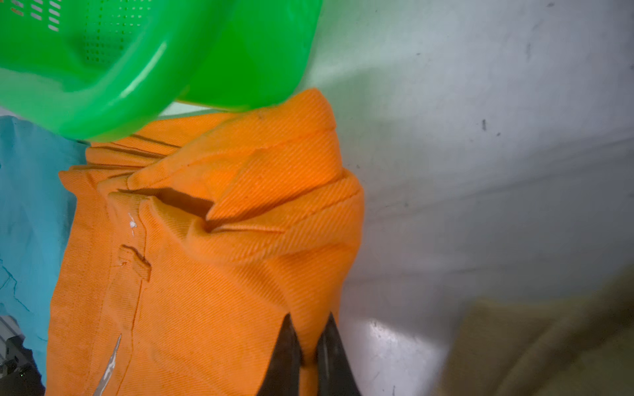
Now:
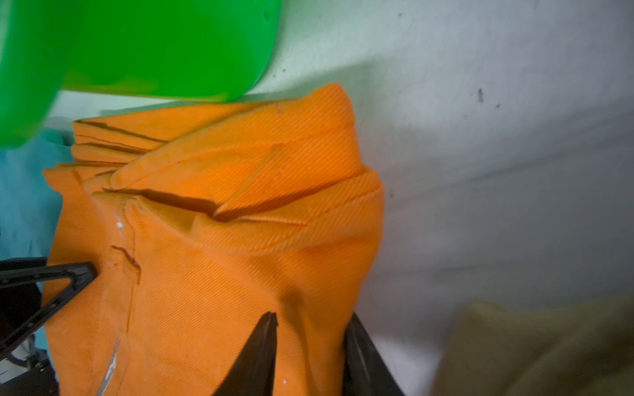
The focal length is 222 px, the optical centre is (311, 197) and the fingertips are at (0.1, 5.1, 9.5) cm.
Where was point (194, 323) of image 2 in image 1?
[199, 321]
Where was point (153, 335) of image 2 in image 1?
[160, 331]
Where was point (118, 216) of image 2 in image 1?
[131, 216]
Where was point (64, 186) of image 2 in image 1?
[78, 188]
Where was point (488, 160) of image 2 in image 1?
[489, 178]
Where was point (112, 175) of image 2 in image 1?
[129, 177]
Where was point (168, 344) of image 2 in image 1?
[174, 340]
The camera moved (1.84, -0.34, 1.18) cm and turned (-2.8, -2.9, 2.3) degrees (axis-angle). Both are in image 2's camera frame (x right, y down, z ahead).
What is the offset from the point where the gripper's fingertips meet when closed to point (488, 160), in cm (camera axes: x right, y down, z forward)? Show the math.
Match in image 1: (489, 178)
Lens distortion: small
Without the rotation = (489, 178) rotated by (2.8, 2.9, -2.3) degrees = (508, 158)
Parallax in x = 508 - 488 = 20 px
Pixels from centre = 508 - 311 = 197 px
Depth = (focal length · move right - pixels from centre · move ahead) / parallax = (222 · 1.84 - 197 · 1.18) / 20 = (408.48 - 232.46) / 20 = 176.02 / 20 = 8.8 cm
Right of the camera = (x - centre x) · depth / focal length = (488 - 311) · 8.8 / 222 = 7.0 cm
Down from the camera = (y - centre y) · depth / focal length = (160 - 197) · 8.8 / 222 = -1.5 cm
Offset = (right, down, depth) - fingertips = (7.0, -1.5, 8.8) - (0.1, 5.1, 9.5) = (6.9, -6.6, -0.7) cm
Would the fingertips close on that exact spot? no
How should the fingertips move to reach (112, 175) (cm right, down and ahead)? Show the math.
Match in image 1: (129, 177)
Lens distortion: small
Without the rotation = (129, 177) rotated by (2.8, 2.9, -2.3) degrees = (145, 174)
Parallax in x = 145 - 112 = 33 px
Pixels from centre = 145 - 311 = -166 px
Depth = (focal length · move right - pixels from centre · move ahead) / parallax = (222 · 1.84 - (-166) · 1.18) / 33 = (408.48 - (-195.88)) / 33 = 604.36 / 33 = 18.3 cm
Right of the camera = (x - centre x) · depth / focal length = (112 - 311) · 18.3 / 222 = -16.4 cm
Down from the camera = (y - centre y) · depth / focal length = (175 - 197) · 18.3 / 222 = -1.8 cm
Offset = (right, down, depth) - fingertips = (-16.4, -1.8, 18.3) - (0.1, 5.1, 9.5) = (-16.5, -6.9, 8.8) cm
Would the fingertips close on that exact spot? no
